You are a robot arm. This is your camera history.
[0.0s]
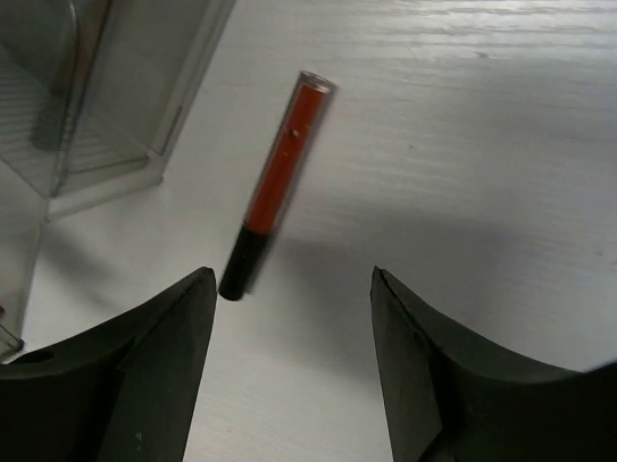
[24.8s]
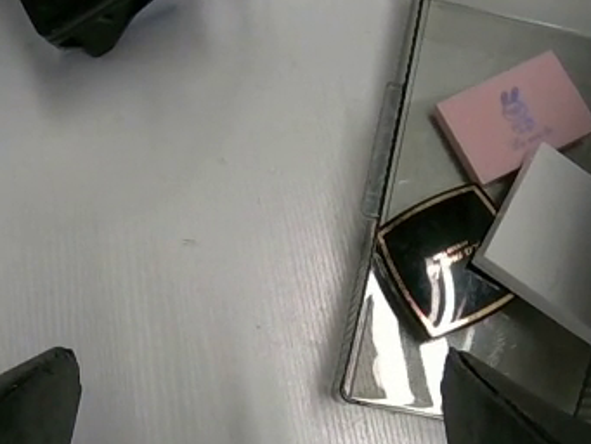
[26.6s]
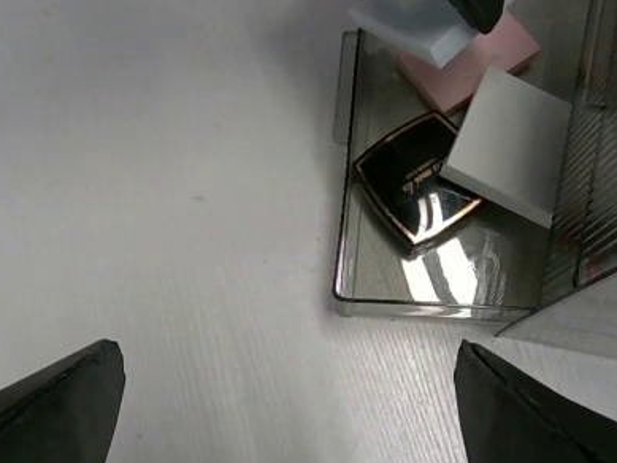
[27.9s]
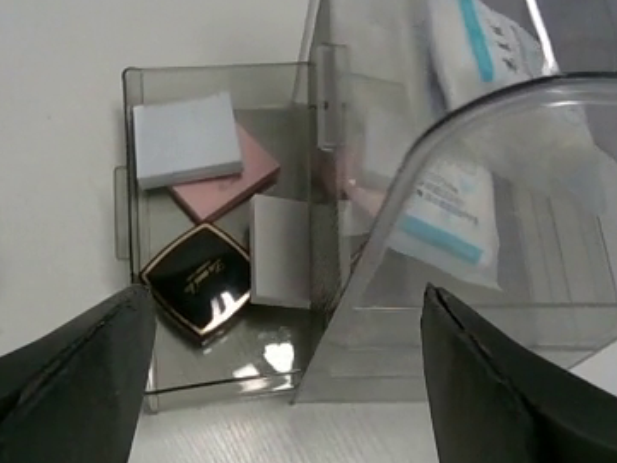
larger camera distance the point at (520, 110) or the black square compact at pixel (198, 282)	The black square compact at pixel (198, 282)
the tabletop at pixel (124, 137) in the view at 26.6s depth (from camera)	40.1 cm
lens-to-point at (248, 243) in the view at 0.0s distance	18.9 cm
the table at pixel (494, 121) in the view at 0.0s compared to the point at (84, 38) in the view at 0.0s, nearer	The table at pixel (494, 121) in the view at 0.0s
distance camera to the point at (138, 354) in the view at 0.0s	8.4 cm
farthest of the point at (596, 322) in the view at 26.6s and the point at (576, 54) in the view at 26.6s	The point at (576, 54) in the view at 26.6s
